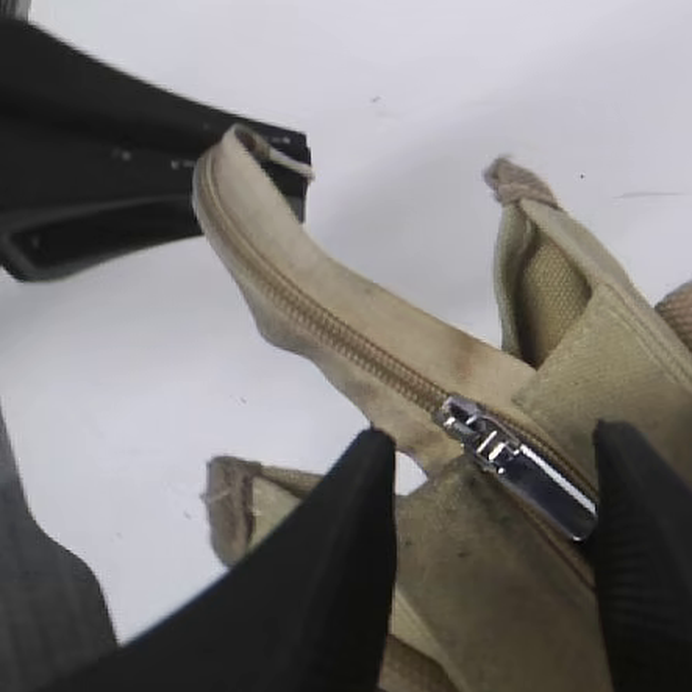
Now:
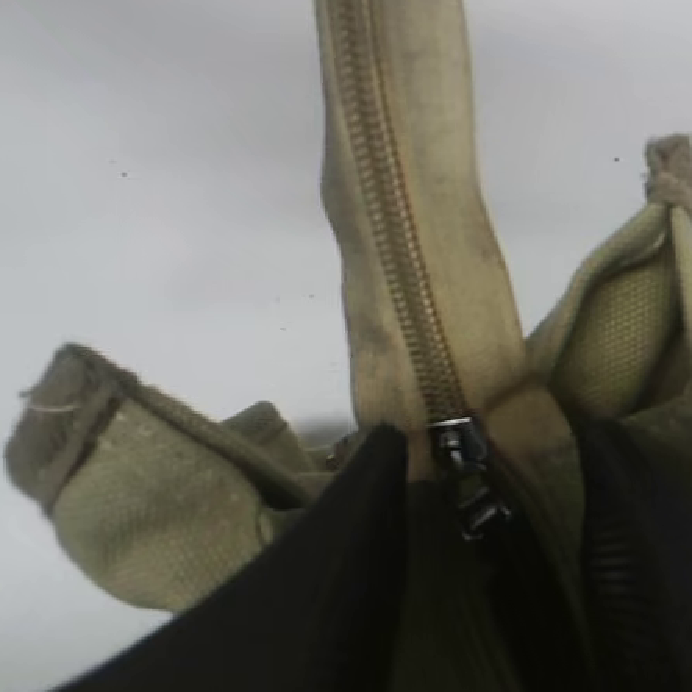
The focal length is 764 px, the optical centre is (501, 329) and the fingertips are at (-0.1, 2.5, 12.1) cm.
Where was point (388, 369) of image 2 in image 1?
[387, 403]
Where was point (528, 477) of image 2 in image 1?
[517, 418]
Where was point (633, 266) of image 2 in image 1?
[529, 251]
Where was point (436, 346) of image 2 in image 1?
[405, 374]
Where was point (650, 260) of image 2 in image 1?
[536, 241]
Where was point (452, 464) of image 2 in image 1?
[459, 432]
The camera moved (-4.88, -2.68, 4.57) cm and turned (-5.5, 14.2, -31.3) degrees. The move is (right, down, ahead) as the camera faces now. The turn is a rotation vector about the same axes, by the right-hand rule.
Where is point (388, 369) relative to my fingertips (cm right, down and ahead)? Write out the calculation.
In image 1: (387, 403)
Lens distortion: small
Corrected for the turn = (387, 403) rotated by (5.5, -14.2, 31.3) degrees = (187, 207)
Disparity in x = 187 - 388 = -201 px
Pixels from centre = 187 - 501 = -314 px
Depth = (focal length * move right - pixels from centre * move ahead) / disparity = (764 * (-4.88) - (-314) * 4.57) / (-201) = (-3728.32 - (-1434.98)) / (-201) = -2293.34 / (-201) = 11.4 cm
Right of the camera = (x - centre x) * depth / focal length = (388 - 501) * 11.4 / 764 = -1.7 cm
Down from the camera = (y - centre y) * depth / focal length = (369 - 329) * 11.4 / 764 = 0.6 cm
Offset = (right, down, depth) - fingertips = (-1.7, 0.6, 11.4) - (-0.1, 2.5, 12.1) = (-1.6, -1.9, -0.7) cm
Between the fingers? no
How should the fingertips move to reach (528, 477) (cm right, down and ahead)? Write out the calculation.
In image 1: (517, 418)
Lens distortion: small
Corrected for the turn = (517, 418) rotated by (5.5, -14.2, 31.3) degrees = (304, 293)
Disparity in x = 304 - 528 = -224 px
Pixels from centre = 304 - 501 = -197 px
Depth = (focal length * move right - pixels from centre * move ahead) / disparity = (764 * (-4.88) - (-197) * 4.57) / (-224) = (-3728.32 - (-900.29)) / (-224) = -2828.03 / (-224) = 12.6 cm
Right of the camera = (x - centre x) * depth / focal length = (528 - 501) * 12.6 / 764 = 0.4 cm
Down from the camera = (y - centre y) * depth / focal length = (477 - 329) * 12.6 / 764 = 2.4 cm
Offset = (right, down, depth) - fingertips = (0.4, 2.4, 12.6) - (-0.1, 2.5, 12.1) = (0.5, -0.1, 0.5) cm
Between the fingers? yes
